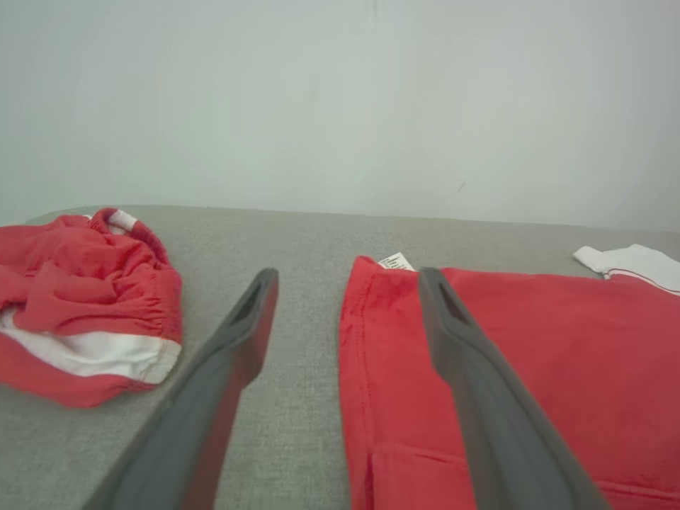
The spot at pixel 161,94 sits 49.9 cm from the camera.
The spot at pixel 400,195 sits 59.8 cm from the camera.
The spot at pixel 456,49 sits 50.1 cm from the camera.
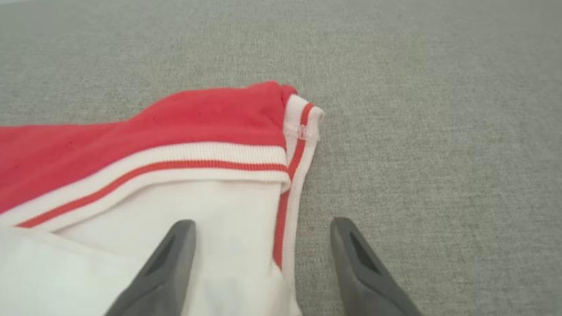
The spot at pixel 466,151 sits 14.4 cm from the camera.
The spot at pixel 292,264 sits 10.7 cm from the camera.
The spot at pixel 41,119 sits 16.5 cm from the camera.
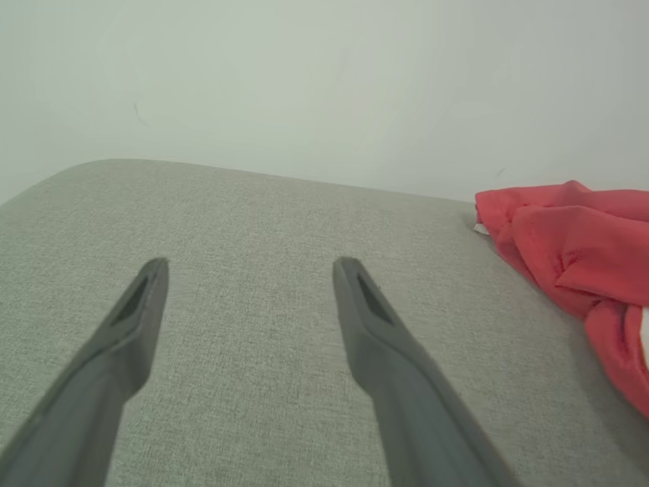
The spot at pixel 238,246 sits 33.1 cm from the camera.
The spot at pixel 373,169 sits 67.1 cm from the camera.
The spot at pixel 390,115 sits 63.5 cm from the camera.
